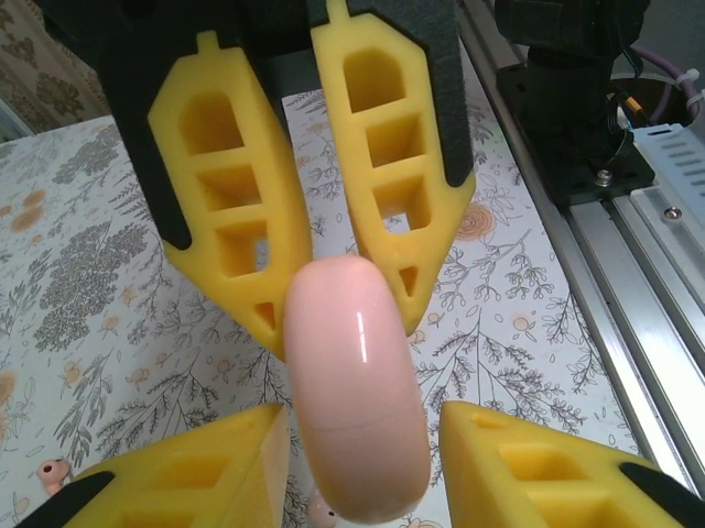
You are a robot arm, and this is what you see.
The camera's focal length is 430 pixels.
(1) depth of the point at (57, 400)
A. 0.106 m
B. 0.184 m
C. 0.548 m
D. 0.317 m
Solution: D. 0.317 m
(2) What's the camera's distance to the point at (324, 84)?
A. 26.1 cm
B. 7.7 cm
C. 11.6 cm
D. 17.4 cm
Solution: B. 7.7 cm
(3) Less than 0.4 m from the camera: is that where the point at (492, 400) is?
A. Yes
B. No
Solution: A. Yes
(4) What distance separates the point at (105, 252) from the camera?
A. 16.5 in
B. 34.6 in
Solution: A. 16.5 in
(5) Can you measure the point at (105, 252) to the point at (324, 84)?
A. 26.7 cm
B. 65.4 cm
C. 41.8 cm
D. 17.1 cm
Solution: C. 41.8 cm
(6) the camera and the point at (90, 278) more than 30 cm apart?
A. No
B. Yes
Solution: B. Yes
